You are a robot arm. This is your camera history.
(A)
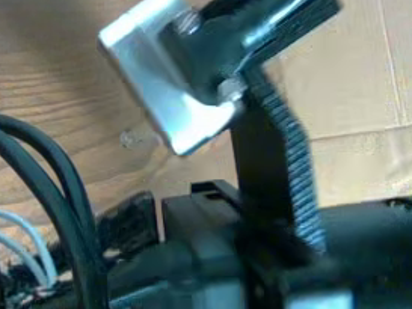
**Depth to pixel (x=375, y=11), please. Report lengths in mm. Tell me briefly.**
The camera is 848 mm from pixel (x=375, y=11).

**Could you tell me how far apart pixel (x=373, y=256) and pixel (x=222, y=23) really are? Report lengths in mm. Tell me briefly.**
Roughly 72 mm in a straight line.

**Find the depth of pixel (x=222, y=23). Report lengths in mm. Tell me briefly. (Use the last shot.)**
Somewhere near 127 mm.

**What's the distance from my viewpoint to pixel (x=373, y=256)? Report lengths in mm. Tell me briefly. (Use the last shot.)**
It's roughly 139 mm from the lens.

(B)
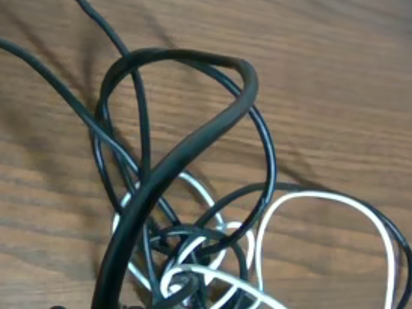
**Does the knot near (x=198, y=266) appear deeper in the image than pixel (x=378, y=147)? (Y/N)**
N

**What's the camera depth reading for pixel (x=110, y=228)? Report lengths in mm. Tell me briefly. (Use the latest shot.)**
282 mm from the camera.

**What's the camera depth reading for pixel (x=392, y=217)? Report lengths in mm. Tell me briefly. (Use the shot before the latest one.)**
It's 151 mm away.

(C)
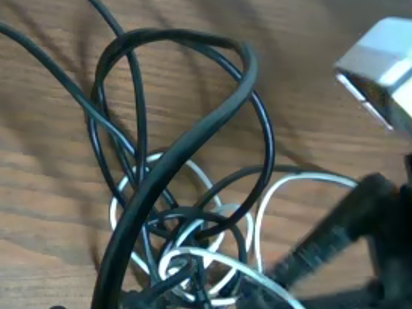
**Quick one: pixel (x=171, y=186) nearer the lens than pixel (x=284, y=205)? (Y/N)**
Y

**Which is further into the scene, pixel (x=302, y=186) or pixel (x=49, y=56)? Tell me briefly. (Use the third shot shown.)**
Pixel (x=302, y=186) is deeper.

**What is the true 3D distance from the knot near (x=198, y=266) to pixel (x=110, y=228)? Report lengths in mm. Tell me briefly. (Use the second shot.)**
Best guess: 54 mm.

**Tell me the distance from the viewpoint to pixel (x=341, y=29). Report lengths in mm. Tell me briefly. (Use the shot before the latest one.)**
412 mm.

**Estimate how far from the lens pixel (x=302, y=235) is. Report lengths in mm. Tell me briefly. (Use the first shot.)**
About 131 mm from the camera.

